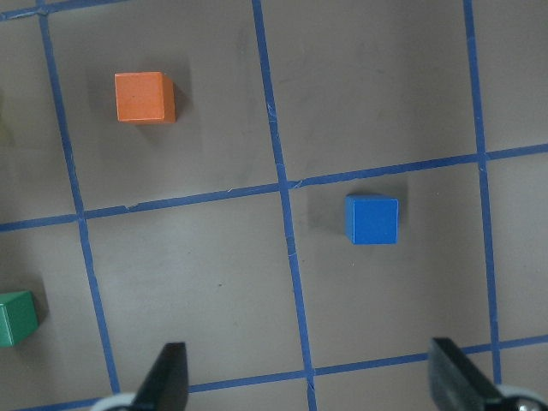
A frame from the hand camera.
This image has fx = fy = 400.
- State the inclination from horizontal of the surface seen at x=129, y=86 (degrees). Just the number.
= 2
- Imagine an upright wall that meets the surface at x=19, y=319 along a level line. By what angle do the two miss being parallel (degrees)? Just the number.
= 1
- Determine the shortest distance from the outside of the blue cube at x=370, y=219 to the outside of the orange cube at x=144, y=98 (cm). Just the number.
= 20.8
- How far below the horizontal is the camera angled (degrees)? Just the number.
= 83
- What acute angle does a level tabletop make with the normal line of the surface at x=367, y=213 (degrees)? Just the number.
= 88
